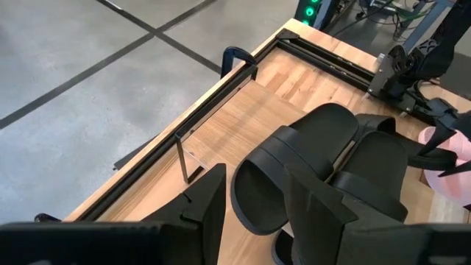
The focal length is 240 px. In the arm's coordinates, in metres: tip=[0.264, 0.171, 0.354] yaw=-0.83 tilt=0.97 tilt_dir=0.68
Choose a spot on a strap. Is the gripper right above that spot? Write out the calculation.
Strap: pixel (346, 181)
Spot straight below the gripper: below the picture
Gap right in the picture ≈ 0.137 m
Gap up in the picture ≈ 0.074 m
Picture right, in the arm's axes = (cos(yaw), sin(yaw)) = (cos(-0.83), sin(-0.83)) = (0.675, -0.738)
Picture up, in the arm's axes = (-sin(yaw), cos(yaw)) = (0.738, 0.675)
Move = gap right × picture right + gap up × picture up = 0.137 × (0.675, -0.738) + 0.074 × (0.738, 0.675) = (0.147, -0.051) m
Target = tip + move = (0.264, 0.171) + (0.147, -0.051) = (0.411, 0.120) m
Distance to move = √(0.147² + (-0.051)²) = 0.156 m
Lined up (within 0.02 m)? 0.156 ≥ 0.02, so no
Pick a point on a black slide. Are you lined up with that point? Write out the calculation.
Black slide: pixel (305, 146)
Spot straight below the gripper: below the picture
Gap right in the picture ≈ 0.094 m
Gap up in the picture ≈ 0.125 m
Picture right, in the arm's axes = (cos(yaw), sin(yaw)) = (cos(-0.83), sin(-0.83)) = (0.675, -0.738)
Picture up, in the arm's axes = (-sin(yaw), cos(yaw)) = (0.738, 0.675)
Move = gap right × picture right + gap up × picture up = 0.094 × (0.675, -0.738) + 0.125 × (0.738, 0.675) = (0.156, 0.015) m
Target = tip + move = (0.264, 0.171) + (0.156, 0.015) = (0.420, 0.186) m
Distance to move = √(0.156² + 0.015²) = 0.157 m
Lined up (within 0.02 m)? 0.157 ≥ 0.02, so no
